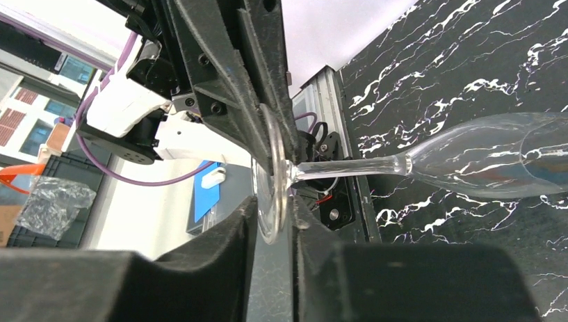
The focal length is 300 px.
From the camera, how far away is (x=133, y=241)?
207.9 centimetres

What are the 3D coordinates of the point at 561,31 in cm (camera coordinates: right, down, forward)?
(33.3, -15.5, 35.8)

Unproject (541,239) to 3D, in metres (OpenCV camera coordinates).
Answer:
(0.264, 0.081, 0.302)

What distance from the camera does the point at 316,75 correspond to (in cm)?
75.3

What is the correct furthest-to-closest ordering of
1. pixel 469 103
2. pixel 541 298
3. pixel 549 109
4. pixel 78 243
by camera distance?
pixel 78 243 > pixel 469 103 > pixel 549 109 > pixel 541 298

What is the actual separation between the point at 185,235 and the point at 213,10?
240.3 centimetres

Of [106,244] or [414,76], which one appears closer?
[414,76]

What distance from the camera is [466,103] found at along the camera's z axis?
0.419 meters

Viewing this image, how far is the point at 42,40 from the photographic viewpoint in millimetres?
617

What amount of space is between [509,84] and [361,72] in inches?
11.33

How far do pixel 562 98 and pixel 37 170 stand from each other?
8.526 feet

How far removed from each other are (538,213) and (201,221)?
87.0 cm

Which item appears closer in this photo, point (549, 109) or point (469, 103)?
point (549, 109)

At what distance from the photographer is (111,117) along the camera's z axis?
1.339 ft

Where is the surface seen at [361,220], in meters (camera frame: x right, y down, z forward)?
(0.128, 0.097, 0.491)

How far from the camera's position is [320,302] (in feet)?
0.142

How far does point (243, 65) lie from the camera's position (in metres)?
0.155

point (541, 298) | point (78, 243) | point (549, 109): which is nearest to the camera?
point (541, 298)

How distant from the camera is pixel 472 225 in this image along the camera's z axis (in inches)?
14.06

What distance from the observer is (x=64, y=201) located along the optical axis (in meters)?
1.880

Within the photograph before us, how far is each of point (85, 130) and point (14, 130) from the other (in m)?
2.571

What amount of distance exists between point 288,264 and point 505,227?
373 mm

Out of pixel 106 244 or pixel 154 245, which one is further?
pixel 154 245
